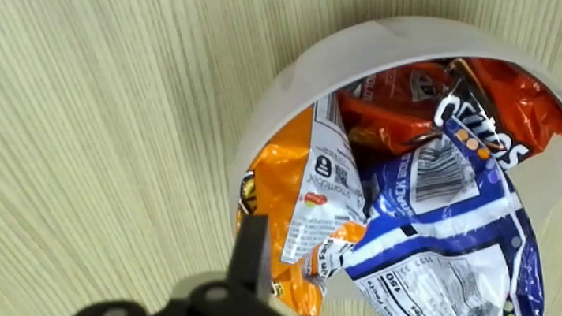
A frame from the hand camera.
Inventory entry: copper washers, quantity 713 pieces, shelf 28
Looking at this photo, what's the depth of the pale bowl at [359, 53]? Measure in m. Answer: About 0.254 metres.
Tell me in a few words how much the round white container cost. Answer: Can't tell from the photo
Which lies at the greater depth: the orange bag at [284, 195] or the point at [64, 85]? Answer: The point at [64, 85].
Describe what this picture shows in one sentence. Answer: Orange, red and blue snack bags sit in a round white container on a light wood-grain surface, with a dark gripper at the bottom edge.
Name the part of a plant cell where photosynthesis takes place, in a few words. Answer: In the chloroplasts
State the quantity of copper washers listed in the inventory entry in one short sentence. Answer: The entry lists 713 pieces of copper washers.
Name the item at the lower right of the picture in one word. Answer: Bag
What is the direct line distance between the point at [297, 276] and the pale bowl at [359, 53]? Measure in m. Answer: About 0.112 metres.
The point at [476, 183]: more than 0.63 metres from the lens or not? Answer: No.
